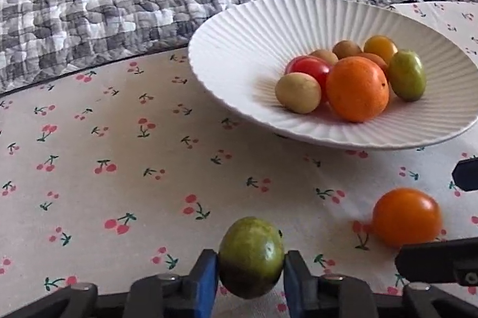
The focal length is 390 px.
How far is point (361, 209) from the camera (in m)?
0.21
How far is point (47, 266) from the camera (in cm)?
18.2
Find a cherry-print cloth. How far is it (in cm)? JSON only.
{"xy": [105, 175], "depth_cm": 22.8}
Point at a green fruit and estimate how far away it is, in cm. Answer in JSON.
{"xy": [251, 254], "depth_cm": 14.3}
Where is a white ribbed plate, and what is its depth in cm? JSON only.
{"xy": [240, 51], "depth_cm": 28.5}
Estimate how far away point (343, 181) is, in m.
0.23
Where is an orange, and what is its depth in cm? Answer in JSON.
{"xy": [357, 85], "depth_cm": 22.6}
